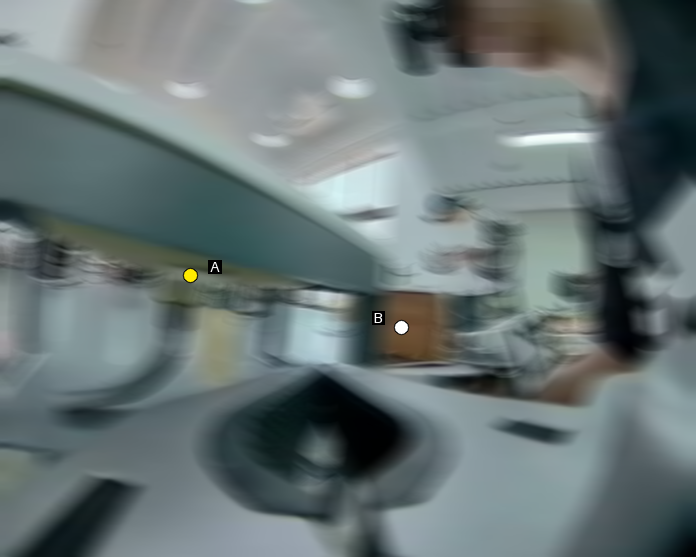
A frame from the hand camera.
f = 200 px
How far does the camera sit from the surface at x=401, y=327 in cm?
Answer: 112.2 cm
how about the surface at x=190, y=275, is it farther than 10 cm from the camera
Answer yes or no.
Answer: Yes
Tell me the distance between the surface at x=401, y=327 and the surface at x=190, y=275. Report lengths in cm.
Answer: 107.2 cm
